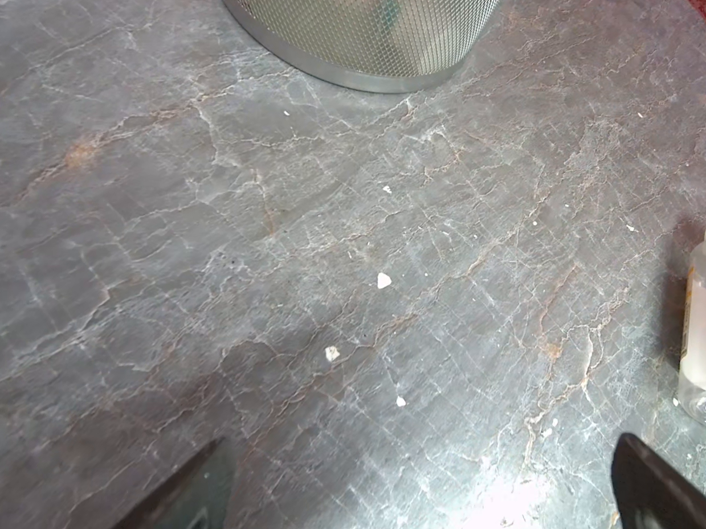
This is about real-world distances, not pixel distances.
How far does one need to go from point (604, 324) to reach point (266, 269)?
224 millimetres

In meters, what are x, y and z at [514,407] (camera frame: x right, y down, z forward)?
(0.095, 0.078, 0.215)

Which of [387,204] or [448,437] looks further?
[387,204]

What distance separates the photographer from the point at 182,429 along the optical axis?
0.190m

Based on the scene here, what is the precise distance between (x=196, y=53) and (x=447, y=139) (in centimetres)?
17.3

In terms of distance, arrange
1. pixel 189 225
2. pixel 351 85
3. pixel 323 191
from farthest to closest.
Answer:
pixel 351 85 > pixel 323 191 > pixel 189 225

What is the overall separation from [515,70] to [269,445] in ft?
1.079

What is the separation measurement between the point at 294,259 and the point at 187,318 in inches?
2.23

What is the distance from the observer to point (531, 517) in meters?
0.197

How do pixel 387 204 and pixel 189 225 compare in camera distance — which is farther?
pixel 387 204

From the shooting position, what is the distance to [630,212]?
0.936 feet

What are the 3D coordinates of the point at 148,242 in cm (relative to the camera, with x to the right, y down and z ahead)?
(-9.9, -1.1, 21.5)

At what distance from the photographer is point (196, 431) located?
190 millimetres

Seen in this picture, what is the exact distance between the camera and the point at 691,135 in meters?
0.341

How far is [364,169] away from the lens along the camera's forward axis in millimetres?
253

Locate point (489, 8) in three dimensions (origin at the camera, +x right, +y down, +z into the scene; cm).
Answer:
(9.6, -17.0, 25.0)

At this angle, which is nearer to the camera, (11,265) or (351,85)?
(11,265)

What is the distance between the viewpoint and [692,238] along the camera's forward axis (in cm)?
28.9

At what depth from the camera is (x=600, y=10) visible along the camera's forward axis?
1.267 feet

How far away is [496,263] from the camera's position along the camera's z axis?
0.246 meters

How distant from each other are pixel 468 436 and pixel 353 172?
6.37 inches

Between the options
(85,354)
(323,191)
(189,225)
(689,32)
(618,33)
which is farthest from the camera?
(689,32)

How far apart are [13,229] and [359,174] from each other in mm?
168
